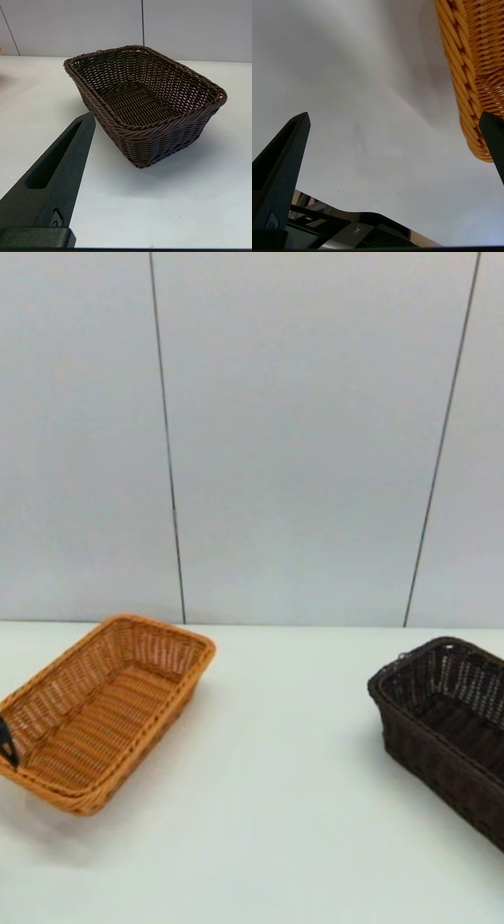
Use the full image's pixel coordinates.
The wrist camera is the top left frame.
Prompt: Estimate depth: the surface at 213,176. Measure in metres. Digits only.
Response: 0.323

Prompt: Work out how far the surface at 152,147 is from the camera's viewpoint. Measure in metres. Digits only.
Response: 0.318

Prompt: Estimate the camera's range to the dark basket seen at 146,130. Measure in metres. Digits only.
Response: 0.290

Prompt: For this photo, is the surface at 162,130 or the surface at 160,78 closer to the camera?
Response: surface at 162,130

